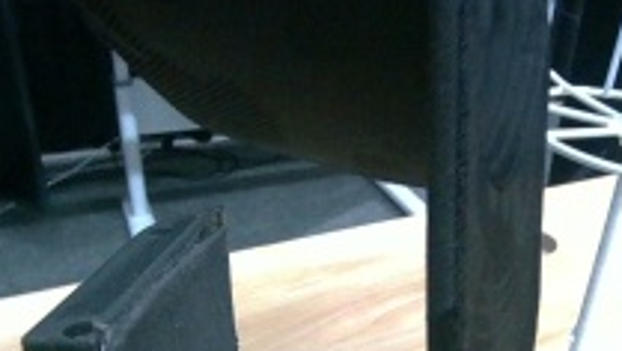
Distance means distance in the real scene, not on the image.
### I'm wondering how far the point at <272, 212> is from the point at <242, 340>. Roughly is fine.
About 145 centimeters, straight-line.

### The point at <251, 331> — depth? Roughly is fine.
The camera is 46 centimeters from the point at <251, 331>.

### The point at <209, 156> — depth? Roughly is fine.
224 centimeters, roughly.

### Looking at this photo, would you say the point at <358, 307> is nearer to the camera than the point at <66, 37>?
yes

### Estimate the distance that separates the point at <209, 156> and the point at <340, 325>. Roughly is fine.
Best guess: 182 centimeters.

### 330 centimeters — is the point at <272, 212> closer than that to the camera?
yes

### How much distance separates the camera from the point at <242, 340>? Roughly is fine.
Roughly 45 centimeters.

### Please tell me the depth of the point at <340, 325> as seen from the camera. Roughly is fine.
Approximately 46 centimeters.

